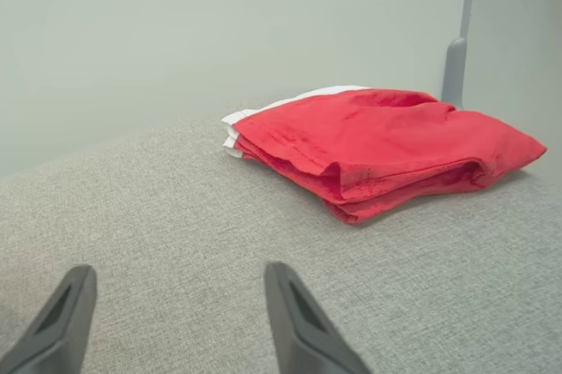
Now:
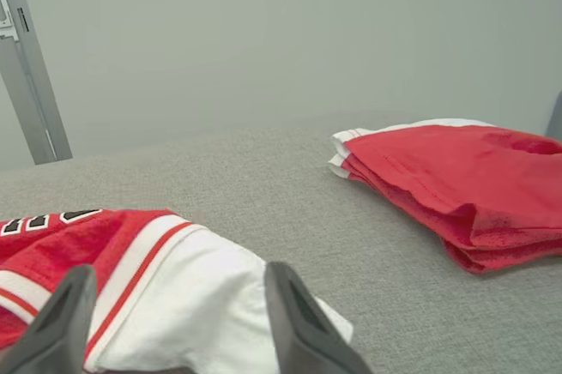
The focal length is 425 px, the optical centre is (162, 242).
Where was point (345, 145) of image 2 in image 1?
[233, 127]
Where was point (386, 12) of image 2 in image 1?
out of view
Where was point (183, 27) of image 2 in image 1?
[84, 36]
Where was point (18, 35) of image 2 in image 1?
out of view
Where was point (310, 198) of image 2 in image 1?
[209, 181]
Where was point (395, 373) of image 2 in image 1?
hidden
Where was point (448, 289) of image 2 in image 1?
[331, 242]
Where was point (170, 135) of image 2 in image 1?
[92, 142]
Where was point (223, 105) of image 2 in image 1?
[139, 106]
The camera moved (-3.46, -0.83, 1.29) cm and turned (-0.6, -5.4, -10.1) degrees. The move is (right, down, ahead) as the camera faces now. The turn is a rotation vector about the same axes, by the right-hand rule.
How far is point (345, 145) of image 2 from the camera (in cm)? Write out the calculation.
Match in image 1: (233, 127)
Lens distortion: small
With the camera's turn undone = (233, 127) rotated by (0.6, 5.4, 10.1) degrees = (295, 138)
Shift in x = 295 − 345 = -50 px
Pixels from centre = 295 − 162 = 133 px
Depth = (focal length × move right − pixels from centre × move ahead) ÷ shift = (425 × (-3.46) − 133 × 1.29) ÷ (-50) = (-1470.5 − 171.57) ÷ (-50) = -1642.07 ÷ (-50) = 32.8 cm
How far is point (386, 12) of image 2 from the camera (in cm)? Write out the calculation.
Match in image 1: out of view, so can't triangulate
Depth by eye ≈ 70.4 cm
